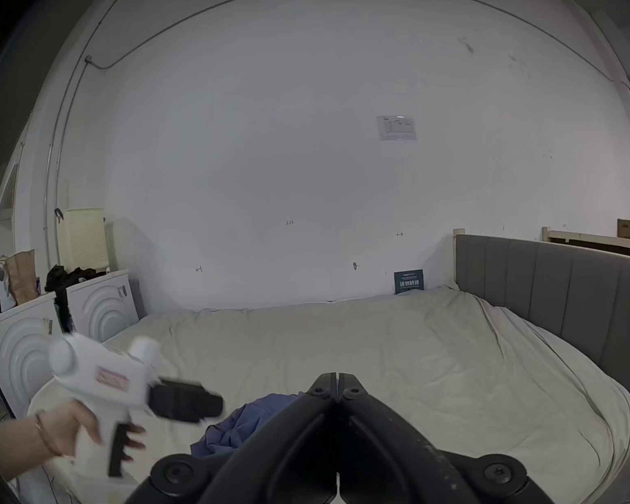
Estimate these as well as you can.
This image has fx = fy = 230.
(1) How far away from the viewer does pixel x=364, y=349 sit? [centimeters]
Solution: 66.8 cm.
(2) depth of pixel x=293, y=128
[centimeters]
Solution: 124.4 cm.
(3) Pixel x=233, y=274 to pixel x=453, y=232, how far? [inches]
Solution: 52.5 in.
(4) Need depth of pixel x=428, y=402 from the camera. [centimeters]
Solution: 38.3 cm.
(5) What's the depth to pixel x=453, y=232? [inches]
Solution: 46.9 in.
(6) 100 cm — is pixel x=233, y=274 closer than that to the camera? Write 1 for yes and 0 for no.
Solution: 0
